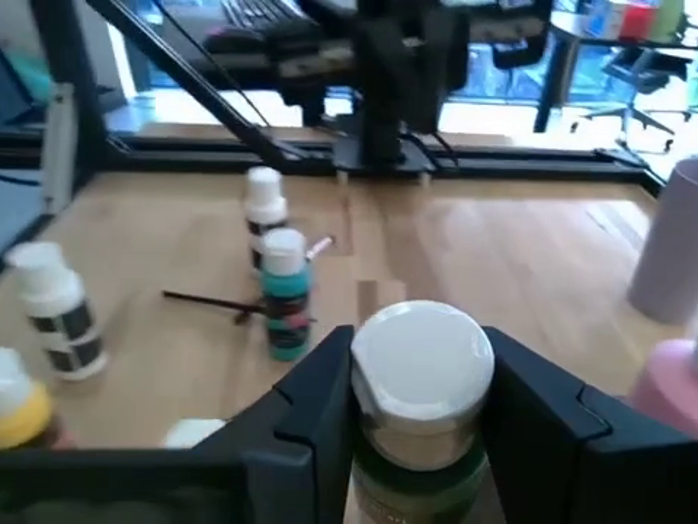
1. Please report the distance between the lens and the teal bottle seen at (285, 267). In cm, please. Round it.
31 centimetres.
2. In the real world, how wide is the teal bottle seen at (285, 267) (cm)? Round it.
3 centimetres.
